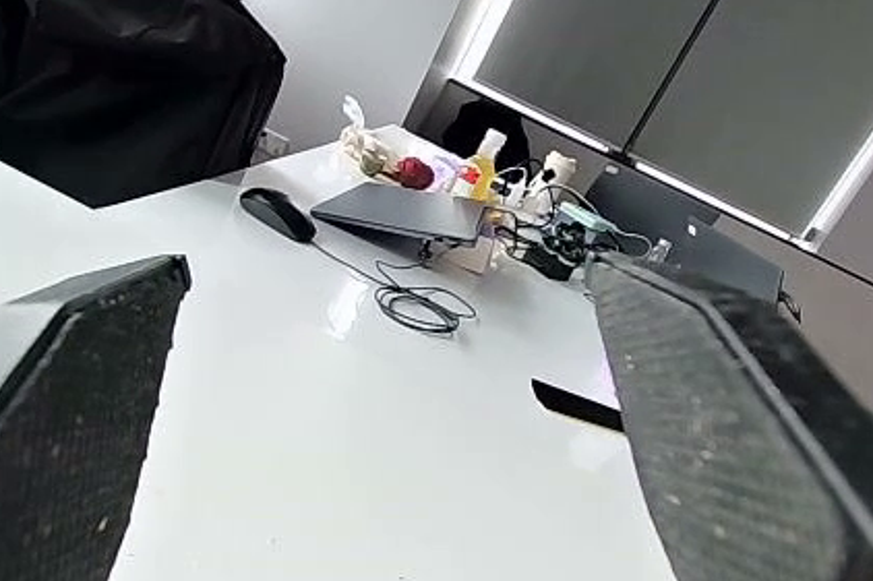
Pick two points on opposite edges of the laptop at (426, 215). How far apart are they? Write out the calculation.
True size ≈ 22.9 cm
Opposite edges: (329, 200), (481, 224)
Apparent size = √((481 − 329)² + (224 − 200)²) = 154 px
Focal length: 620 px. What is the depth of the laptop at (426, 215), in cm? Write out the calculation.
Distance from the camera = focal length × true size ÷ apparent size = 620 × 22.9 ÷ 154 = 92.2 cm
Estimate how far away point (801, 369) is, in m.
0.062
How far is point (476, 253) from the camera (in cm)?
96.5
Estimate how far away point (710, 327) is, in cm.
6.9
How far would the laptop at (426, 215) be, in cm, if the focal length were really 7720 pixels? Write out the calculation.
Distance from the camera = focal length × true size ÷ apparent size = 7720 × 22.9 ÷ 154 = 1148.0 cm
